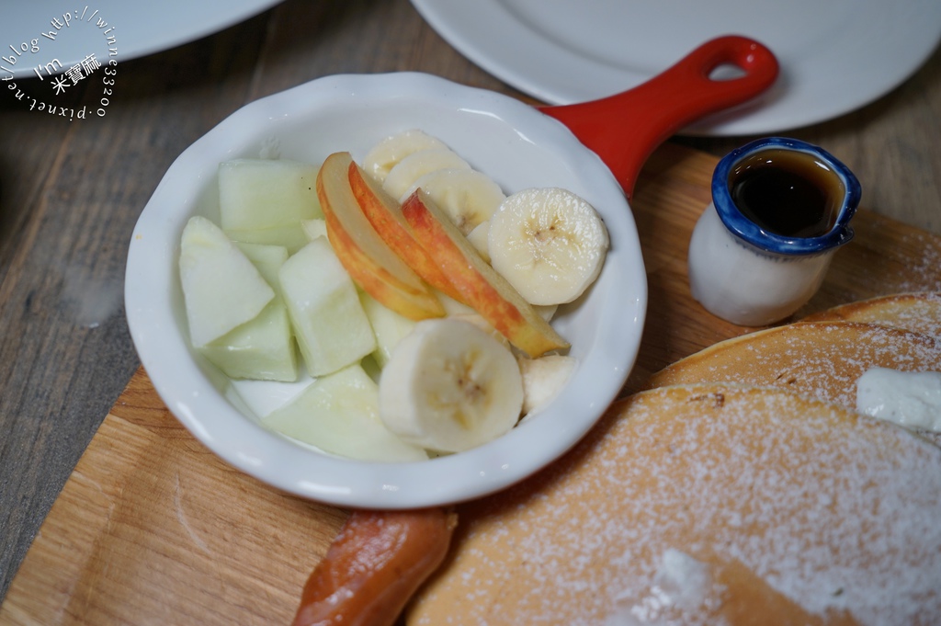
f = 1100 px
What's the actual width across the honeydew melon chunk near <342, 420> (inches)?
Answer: 0.9 in
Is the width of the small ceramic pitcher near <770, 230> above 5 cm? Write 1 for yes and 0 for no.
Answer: 0
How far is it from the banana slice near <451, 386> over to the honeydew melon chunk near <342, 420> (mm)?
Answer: 29 mm
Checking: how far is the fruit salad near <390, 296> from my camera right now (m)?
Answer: 0.271 m
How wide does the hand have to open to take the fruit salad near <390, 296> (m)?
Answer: 0.098 m
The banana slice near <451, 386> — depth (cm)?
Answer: 26.0 cm
